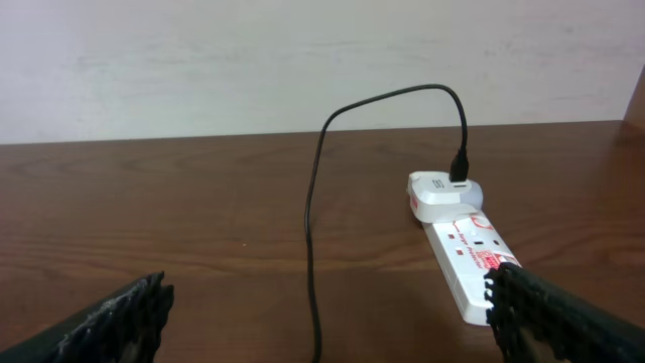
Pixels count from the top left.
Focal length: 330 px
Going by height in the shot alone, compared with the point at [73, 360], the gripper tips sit higher.
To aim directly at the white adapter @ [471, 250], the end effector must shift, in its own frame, down.
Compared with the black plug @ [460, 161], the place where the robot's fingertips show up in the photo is lower.
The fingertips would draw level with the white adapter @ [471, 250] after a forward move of 17.5 cm.
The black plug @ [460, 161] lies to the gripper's right.
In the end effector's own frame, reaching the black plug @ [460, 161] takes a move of 14.3 cm to the right, 5.2 cm down and 24.4 cm forward.
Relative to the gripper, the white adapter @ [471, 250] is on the right.
